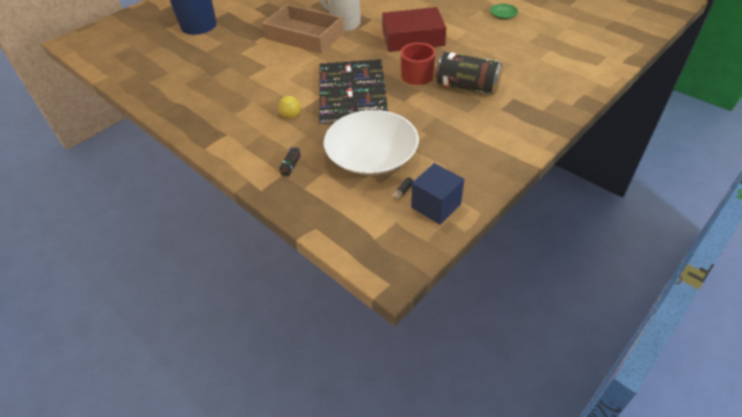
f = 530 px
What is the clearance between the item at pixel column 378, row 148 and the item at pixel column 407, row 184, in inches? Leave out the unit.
1
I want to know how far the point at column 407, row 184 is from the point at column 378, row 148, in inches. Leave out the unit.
4
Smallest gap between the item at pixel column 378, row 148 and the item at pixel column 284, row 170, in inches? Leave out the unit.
2
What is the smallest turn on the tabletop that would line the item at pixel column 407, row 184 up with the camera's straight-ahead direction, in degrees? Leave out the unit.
36
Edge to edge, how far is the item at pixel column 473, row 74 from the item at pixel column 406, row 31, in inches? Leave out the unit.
4
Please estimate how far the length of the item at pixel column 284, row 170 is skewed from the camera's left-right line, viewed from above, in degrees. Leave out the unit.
74
